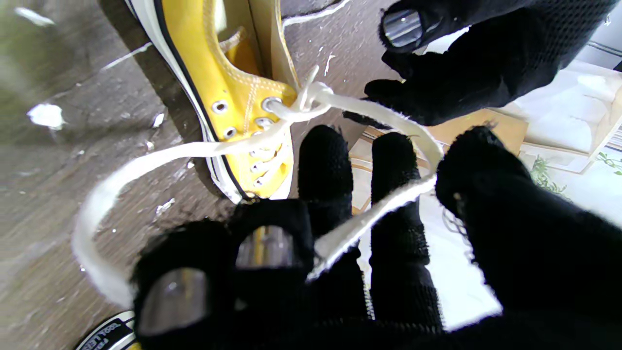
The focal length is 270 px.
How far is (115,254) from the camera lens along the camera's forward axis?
0.190 metres

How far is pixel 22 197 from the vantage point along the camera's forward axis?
12.3 cm

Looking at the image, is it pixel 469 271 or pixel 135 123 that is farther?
pixel 469 271

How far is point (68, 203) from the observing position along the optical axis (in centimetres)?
14.4

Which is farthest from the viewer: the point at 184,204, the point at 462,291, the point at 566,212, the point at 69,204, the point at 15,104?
the point at 462,291

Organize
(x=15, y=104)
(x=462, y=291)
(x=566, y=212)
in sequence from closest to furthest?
(x=566, y=212) < (x=15, y=104) < (x=462, y=291)

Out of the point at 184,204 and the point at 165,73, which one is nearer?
the point at 165,73

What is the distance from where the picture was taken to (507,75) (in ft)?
0.476

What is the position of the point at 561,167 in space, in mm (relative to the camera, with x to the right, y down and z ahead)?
(547, -26, 565)

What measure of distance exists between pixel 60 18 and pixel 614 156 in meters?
0.849

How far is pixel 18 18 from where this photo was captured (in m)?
0.094

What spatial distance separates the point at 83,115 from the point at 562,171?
793 millimetres

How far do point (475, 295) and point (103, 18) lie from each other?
60.8cm

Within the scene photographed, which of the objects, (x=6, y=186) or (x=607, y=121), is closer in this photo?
(x=6, y=186)

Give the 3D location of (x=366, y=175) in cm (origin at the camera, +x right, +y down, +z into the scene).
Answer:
(12.6, -0.8, 58.1)

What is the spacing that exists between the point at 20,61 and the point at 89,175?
0.065m

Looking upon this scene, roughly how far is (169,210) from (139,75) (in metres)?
0.114

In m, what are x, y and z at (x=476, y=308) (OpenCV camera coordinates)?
(0.297, 0.228, 0.465)

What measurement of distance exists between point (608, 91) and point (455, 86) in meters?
0.662

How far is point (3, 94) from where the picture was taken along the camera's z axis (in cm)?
10.0

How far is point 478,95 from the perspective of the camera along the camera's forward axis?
0.495 ft

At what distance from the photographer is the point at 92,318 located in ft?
0.652

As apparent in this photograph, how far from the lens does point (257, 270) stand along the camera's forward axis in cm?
6.1
